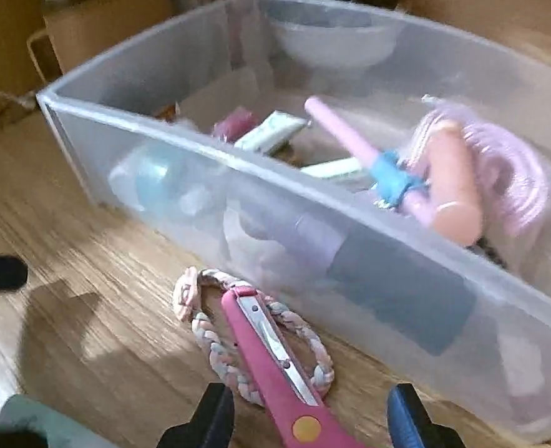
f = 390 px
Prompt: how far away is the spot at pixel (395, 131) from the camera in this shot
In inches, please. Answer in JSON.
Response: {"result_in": 9.2}

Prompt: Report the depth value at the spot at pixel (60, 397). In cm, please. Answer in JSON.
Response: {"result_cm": 13.3}

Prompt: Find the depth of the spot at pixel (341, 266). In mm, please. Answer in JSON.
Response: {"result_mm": 107}

